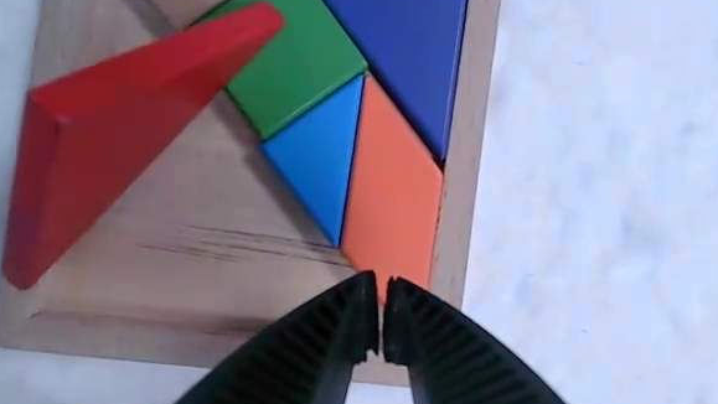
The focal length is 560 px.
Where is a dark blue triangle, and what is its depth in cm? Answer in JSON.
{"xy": [406, 24], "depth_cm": 15.1}
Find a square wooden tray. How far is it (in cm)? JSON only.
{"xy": [207, 250], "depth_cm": 15.1}
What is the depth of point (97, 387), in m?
0.149
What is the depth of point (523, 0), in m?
0.165
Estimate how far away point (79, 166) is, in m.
0.112
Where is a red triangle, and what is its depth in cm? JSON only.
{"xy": [102, 120], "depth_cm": 10.6}
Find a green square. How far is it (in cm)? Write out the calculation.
Location: (311, 56)
Edge pixels: (230, 80), (330, 11)
Apparent size = sqrt((330 - 230)^2 + (80 - 11)^2) = 121 px
Physical size: about 3.2 cm
Depth = focal length * physical size / apparent size = 560 * 3.2 / 121 = 14.8 cm
